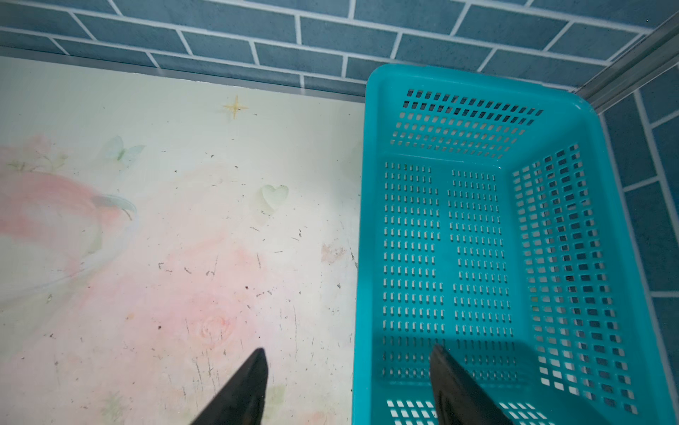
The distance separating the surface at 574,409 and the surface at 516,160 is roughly 27.7 centimetres.
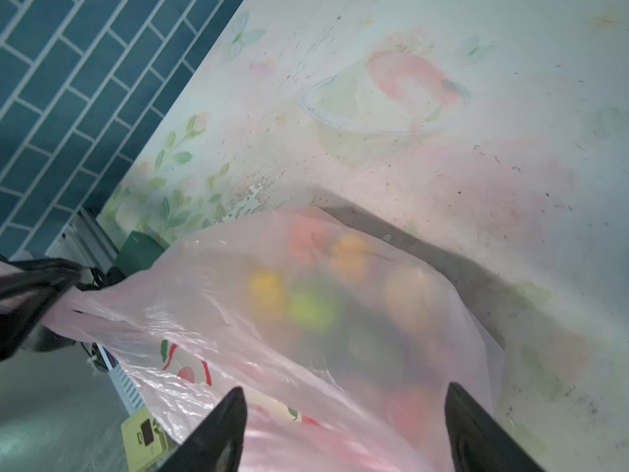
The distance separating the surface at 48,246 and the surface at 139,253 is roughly 30.7 centimetres.
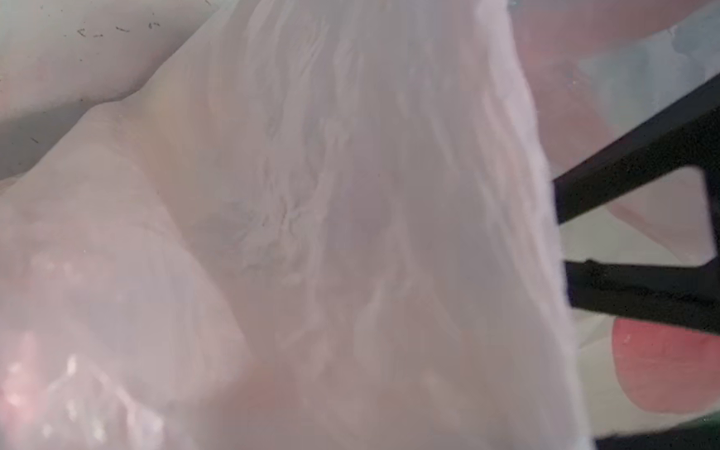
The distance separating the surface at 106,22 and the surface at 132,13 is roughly 2.4 centimetres.
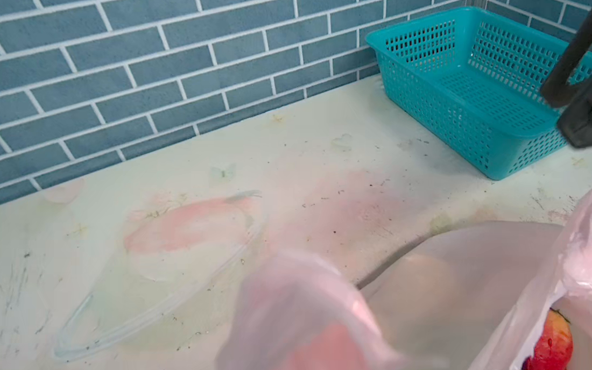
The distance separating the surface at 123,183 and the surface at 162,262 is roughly 17.7 centimetres.
